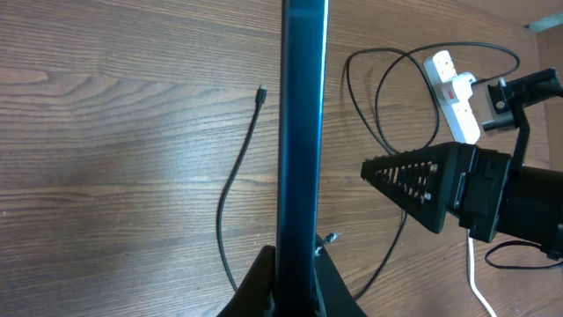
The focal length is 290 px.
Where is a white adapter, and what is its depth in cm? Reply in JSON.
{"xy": [450, 84], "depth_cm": 54.8}
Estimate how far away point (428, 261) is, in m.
0.552
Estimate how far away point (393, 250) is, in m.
0.512
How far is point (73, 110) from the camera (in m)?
0.312
